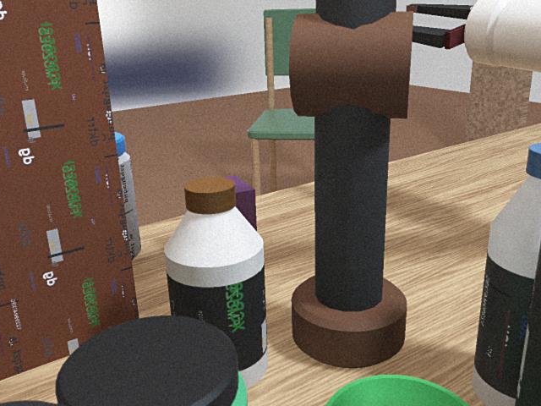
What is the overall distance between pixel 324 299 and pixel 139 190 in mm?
2502

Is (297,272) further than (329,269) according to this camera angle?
Yes

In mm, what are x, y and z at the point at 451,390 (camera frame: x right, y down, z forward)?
(112, 116, 336)

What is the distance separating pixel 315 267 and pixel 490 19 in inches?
11.93

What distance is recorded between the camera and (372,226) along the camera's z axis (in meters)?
0.341

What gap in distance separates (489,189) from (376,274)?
38.7 centimetres

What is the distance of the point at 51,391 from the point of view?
1.144 feet

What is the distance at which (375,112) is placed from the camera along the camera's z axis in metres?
0.315

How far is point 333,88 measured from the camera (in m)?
0.306

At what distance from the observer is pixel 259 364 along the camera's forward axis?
0.348m

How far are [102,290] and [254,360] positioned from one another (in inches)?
4.74

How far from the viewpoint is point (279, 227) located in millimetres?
586

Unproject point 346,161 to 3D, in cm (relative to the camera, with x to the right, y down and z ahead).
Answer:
(4.5, -2.5, 32.4)

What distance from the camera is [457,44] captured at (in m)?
0.529

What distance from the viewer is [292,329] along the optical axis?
0.384 metres

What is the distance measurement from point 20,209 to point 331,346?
0.213 meters

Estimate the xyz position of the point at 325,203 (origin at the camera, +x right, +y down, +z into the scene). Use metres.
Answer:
(0.035, 0.000, 0.342)

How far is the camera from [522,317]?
0.289 m

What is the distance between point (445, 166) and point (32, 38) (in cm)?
60.0
